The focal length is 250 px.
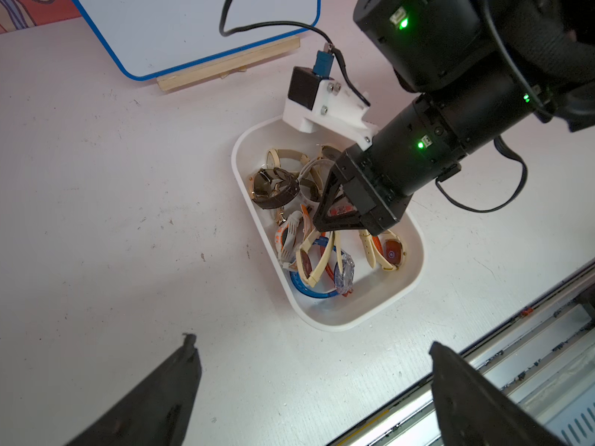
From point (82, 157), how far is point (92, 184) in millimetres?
46

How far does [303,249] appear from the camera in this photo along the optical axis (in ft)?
0.963

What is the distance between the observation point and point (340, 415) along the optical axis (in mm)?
274

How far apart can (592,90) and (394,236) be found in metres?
0.206

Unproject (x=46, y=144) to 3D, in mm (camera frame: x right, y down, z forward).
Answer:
(-349, -103, 368)

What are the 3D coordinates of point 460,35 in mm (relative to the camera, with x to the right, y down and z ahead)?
(86, -92, 124)

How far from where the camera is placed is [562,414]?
0.273 m

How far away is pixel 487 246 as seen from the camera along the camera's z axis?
13.24 inches

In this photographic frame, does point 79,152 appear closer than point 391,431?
No

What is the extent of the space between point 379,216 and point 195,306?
23.8 cm

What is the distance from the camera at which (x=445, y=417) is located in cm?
8.2

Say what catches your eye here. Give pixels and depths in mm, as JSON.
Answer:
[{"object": "cream-strapped watch", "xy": [306, 258], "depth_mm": 298}, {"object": "brown leather watch", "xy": [273, 188], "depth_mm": 323}]

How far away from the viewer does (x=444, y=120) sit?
16.4 centimetres

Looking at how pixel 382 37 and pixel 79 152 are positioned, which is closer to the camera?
pixel 382 37

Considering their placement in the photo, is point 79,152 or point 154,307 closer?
point 154,307

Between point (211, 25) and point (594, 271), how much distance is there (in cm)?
61.9

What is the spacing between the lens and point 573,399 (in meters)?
0.277

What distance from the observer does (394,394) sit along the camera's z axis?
0.920 ft
